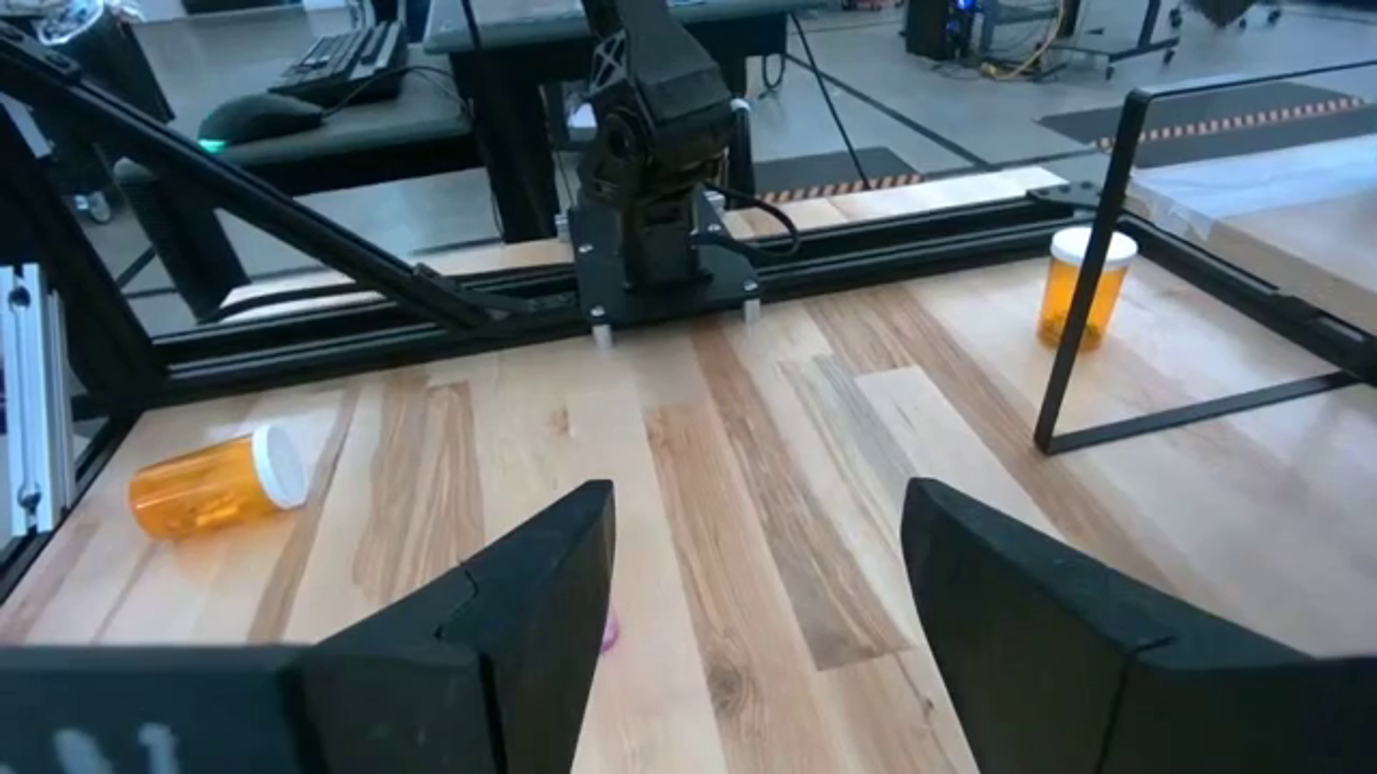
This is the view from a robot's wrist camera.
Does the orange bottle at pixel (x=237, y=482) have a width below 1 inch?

No

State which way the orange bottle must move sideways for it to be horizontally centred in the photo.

right

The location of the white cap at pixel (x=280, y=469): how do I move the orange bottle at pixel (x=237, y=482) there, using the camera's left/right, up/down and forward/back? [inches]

0.6 to the right / 0.2 up / 0.4 forward

